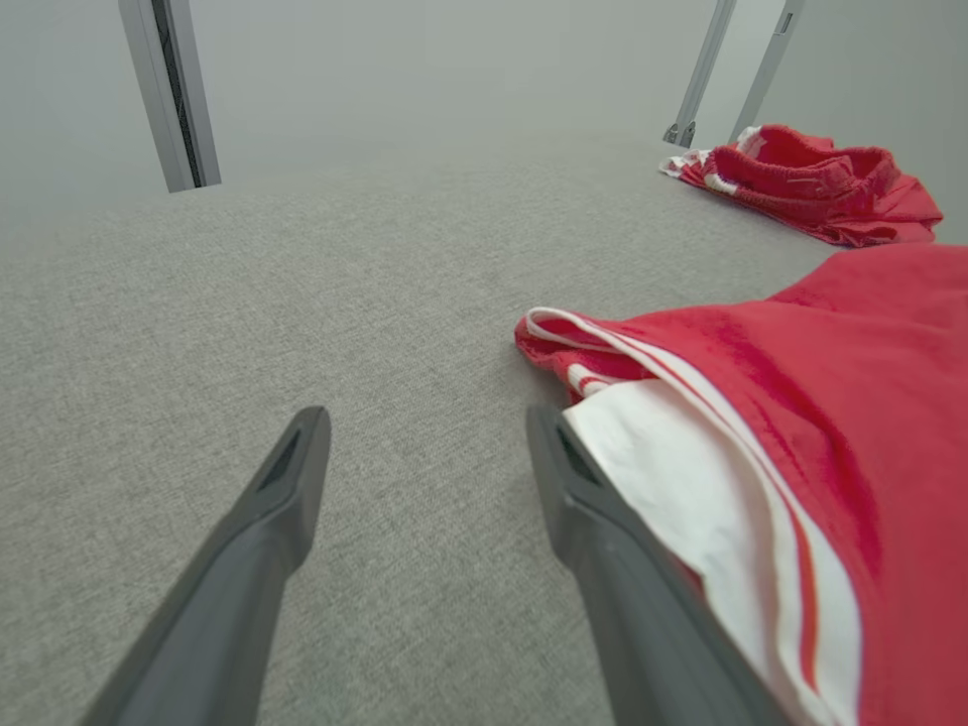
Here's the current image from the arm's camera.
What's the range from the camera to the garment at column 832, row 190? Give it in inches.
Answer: 11.8
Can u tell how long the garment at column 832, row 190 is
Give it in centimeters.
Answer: 18.2
